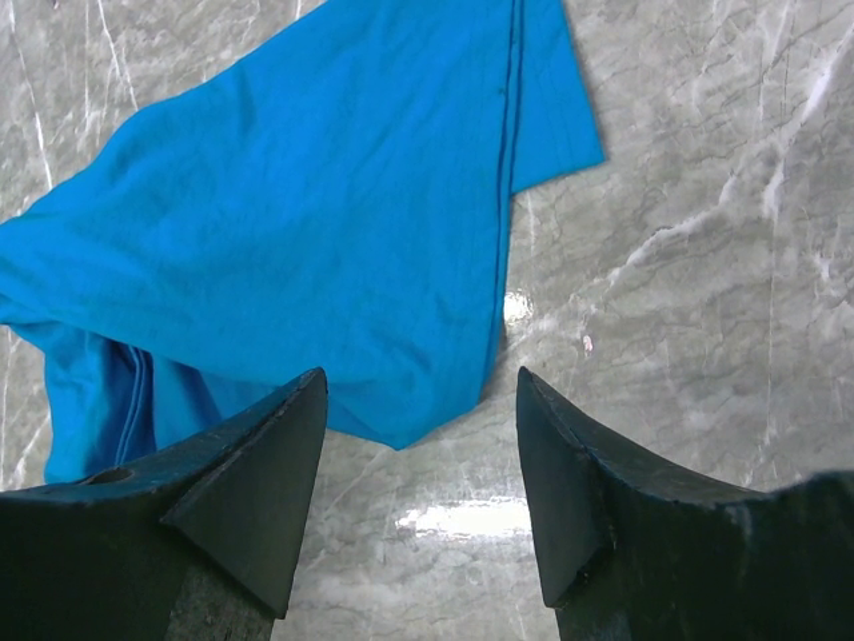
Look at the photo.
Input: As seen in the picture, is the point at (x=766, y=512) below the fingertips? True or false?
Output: True.
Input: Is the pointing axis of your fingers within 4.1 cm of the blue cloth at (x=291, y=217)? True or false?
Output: False.
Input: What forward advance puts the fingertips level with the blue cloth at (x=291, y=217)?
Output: That'd be 5.6 in.
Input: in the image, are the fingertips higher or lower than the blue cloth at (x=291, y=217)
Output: The fingertips are lower in the image.
